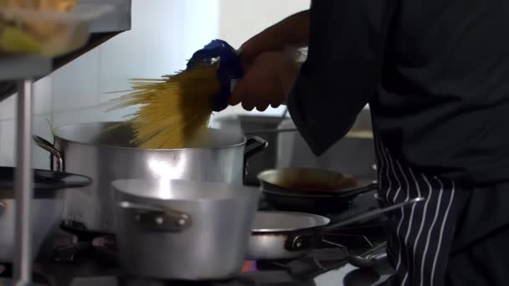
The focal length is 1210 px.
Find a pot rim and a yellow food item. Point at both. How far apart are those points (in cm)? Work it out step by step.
Pot rim: at (136, 148), depth ≈ 208.2 cm
Yellow food item: at (172, 108), depth ≈ 224.0 cm
Difference across the image ≈ 9.1 cm
Depth difference = 224.0 - 208.2 = 15.8 cm
Distance = √(difference across the image² + depth difference²) = √(9.1² + 15.8²) = 18.2 cm
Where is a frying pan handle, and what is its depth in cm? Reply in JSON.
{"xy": [373, 213], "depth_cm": 211.2}
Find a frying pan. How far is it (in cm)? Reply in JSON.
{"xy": [297, 232], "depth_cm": 203.6}
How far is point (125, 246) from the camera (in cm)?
182.8
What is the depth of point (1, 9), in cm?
157.2
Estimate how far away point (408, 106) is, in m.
2.14
